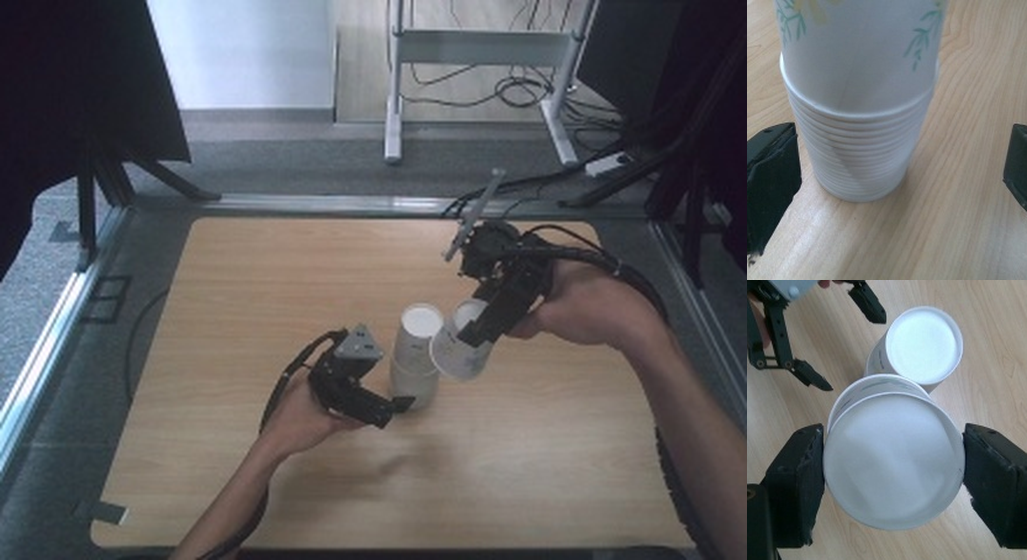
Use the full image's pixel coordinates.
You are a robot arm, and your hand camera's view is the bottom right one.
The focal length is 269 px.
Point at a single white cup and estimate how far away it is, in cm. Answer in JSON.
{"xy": [893, 459], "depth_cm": 9.3}
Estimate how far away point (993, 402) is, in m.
0.362
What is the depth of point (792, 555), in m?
0.354
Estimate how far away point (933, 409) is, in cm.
9.0
